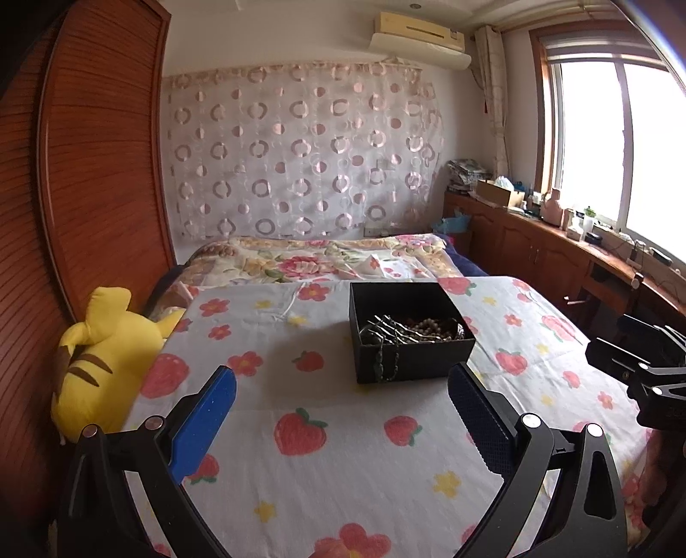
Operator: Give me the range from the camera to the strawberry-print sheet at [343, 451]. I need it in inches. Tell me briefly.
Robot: Along the camera's viewing axis, the strawberry-print sheet at [343, 451] is 8.0 in out.
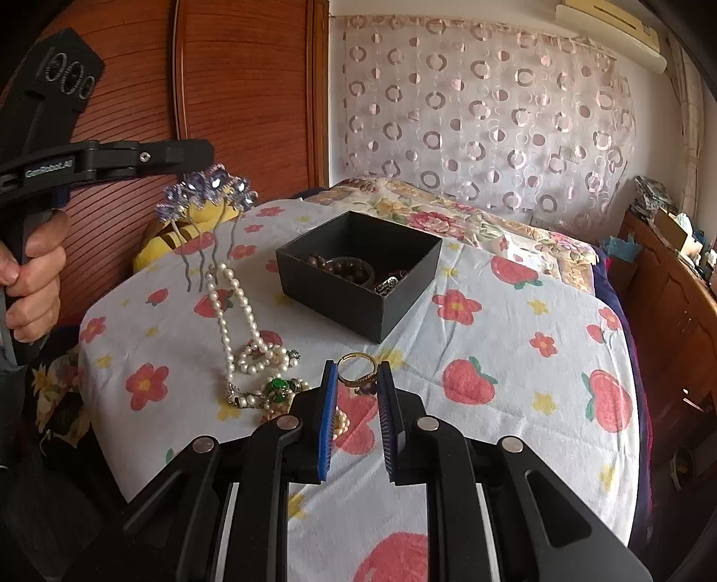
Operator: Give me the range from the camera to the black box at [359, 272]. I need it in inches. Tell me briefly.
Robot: Along the camera's viewing axis, the black box at [359, 272] is 12.3 in out.
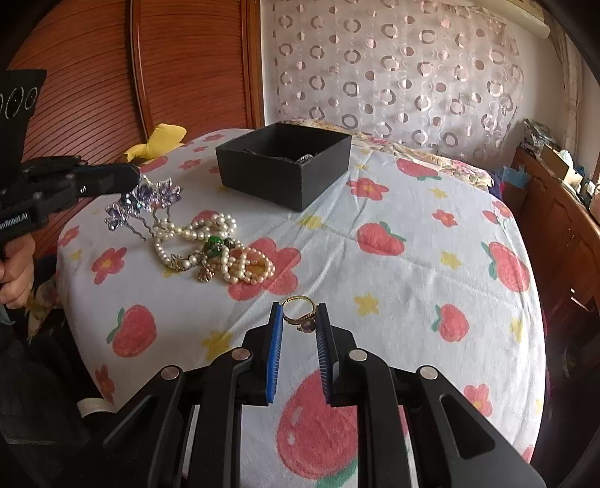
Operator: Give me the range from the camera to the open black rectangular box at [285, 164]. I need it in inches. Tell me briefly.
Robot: Along the camera's viewing axis, the open black rectangular box at [285, 164] is 8.4 in out.
